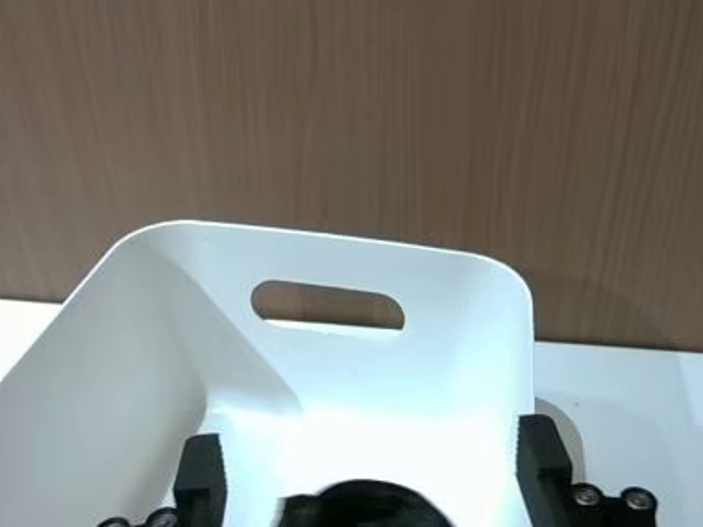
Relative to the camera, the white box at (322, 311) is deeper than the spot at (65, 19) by 9.7 cm.
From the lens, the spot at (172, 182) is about 42.8 cm away.
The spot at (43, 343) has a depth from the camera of 29.6 cm.
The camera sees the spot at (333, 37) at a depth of 36.2 cm.
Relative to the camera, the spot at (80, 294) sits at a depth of 32.0 cm.
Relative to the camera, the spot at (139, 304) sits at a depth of 36.3 cm.
